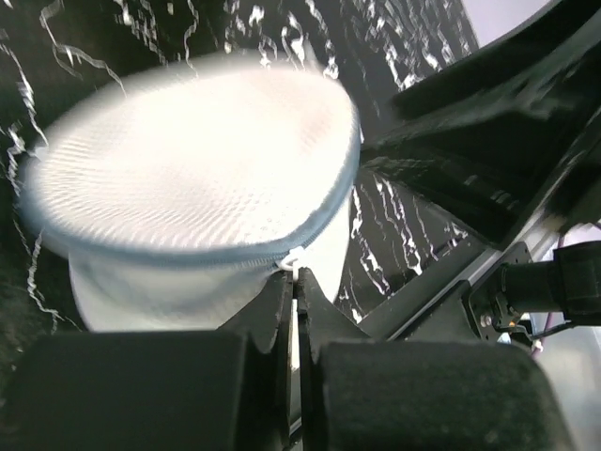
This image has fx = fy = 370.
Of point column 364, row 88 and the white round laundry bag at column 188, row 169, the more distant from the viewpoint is point column 364, row 88.
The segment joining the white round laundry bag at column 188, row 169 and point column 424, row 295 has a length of 0.318 m.
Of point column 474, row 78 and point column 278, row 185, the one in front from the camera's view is point column 278, row 185.
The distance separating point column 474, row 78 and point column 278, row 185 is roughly 0.121 m.
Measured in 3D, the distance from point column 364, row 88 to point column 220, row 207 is 0.315 m.
